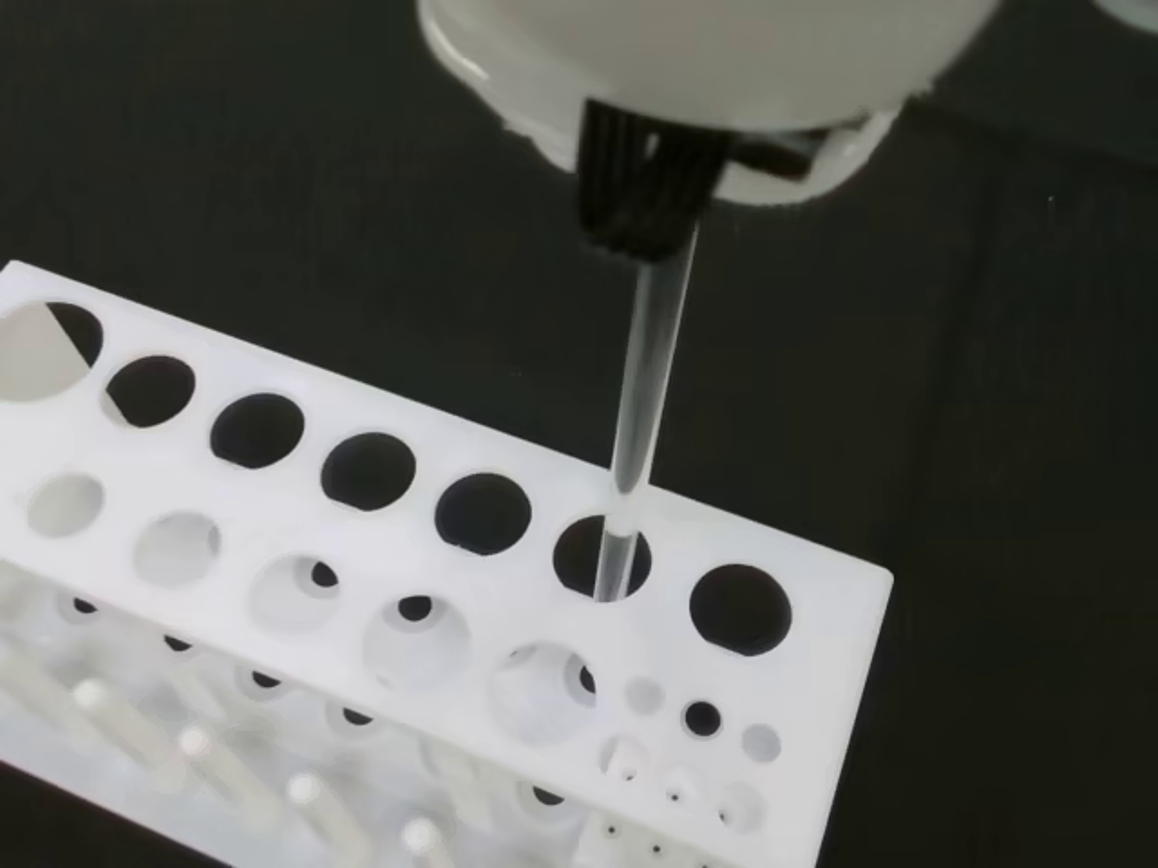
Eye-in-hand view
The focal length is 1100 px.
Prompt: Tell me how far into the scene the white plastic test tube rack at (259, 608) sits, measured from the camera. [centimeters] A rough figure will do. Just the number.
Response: 25

